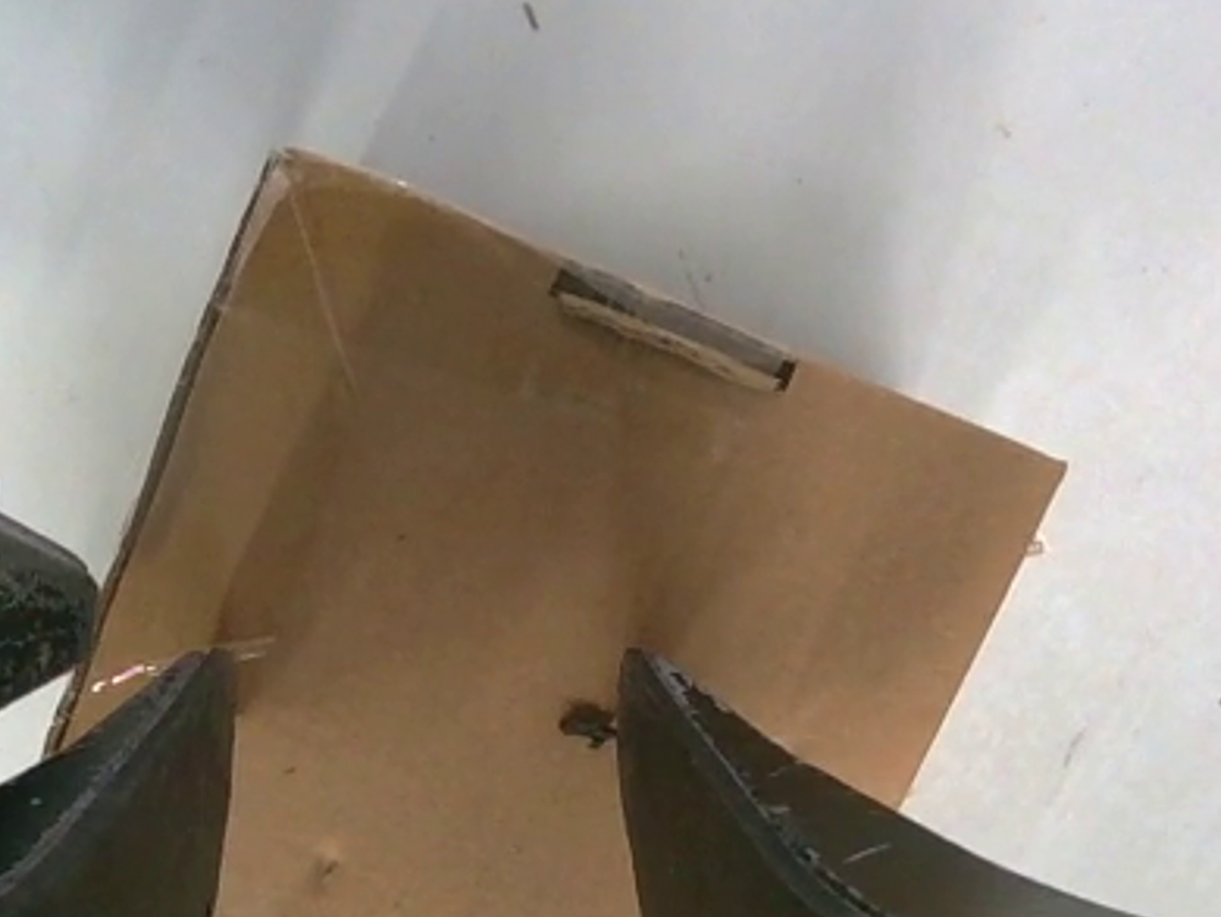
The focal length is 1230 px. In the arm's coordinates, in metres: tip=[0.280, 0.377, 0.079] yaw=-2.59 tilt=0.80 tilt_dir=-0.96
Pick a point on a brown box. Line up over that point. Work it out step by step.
Brown box: pixel (458, 471)
Where the gripper would land: (424, 680)
Error right in the picture ≈ 0.004 m
Error up in the picture ≈ 0.026 m
Picture right, in the arm's axes = (cos(yaw), sin(yaw)) = (cos(-2.59), sin(-2.59)) = (-0.852, -0.524)
Picture up, in the arm's axes = (-sin(yaw), cos(yaw)) = (0.524, -0.852)
Move = error right × picture right + error up × picture up = 0.004 × (-0.852, -0.524) + 0.026 × (0.524, -0.852) = (0.010, -0.024) m
Goal = tip + move = (0.280, 0.377) + (0.010, -0.024) = (0.290, 0.353) m
Length of the move = √(0.010² + (-0.024)²) = 0.026 m
Lined up to begin with (within 0.02 m)? 0.026 ≥ 0.02, so no
